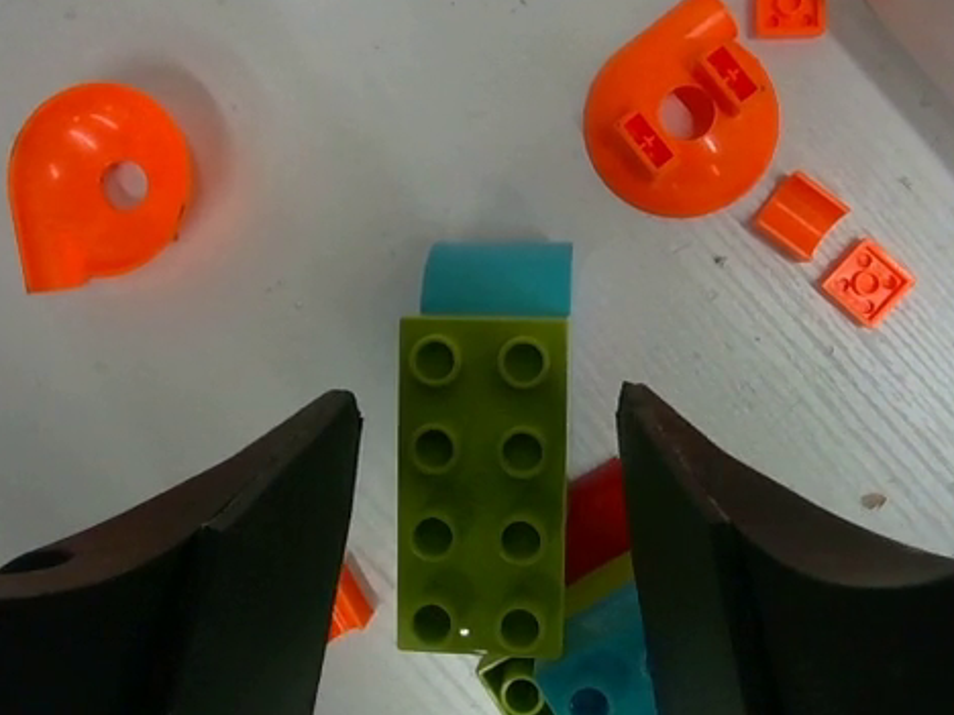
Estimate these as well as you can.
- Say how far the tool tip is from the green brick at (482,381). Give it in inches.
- 0.2 in
